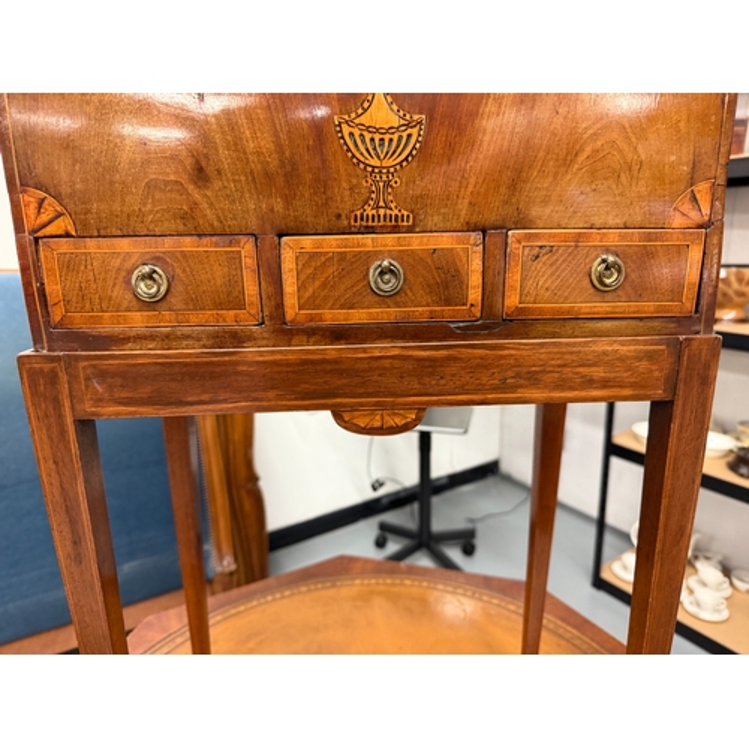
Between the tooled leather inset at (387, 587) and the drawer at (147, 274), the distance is 555 mm.
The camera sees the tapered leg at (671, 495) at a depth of 508 mm.
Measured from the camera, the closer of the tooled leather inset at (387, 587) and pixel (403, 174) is pixel (403, 174).
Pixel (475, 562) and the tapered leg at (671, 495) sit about 855 mm from each other.
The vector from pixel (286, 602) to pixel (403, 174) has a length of 583 mm.
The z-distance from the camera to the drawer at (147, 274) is 470 mm.
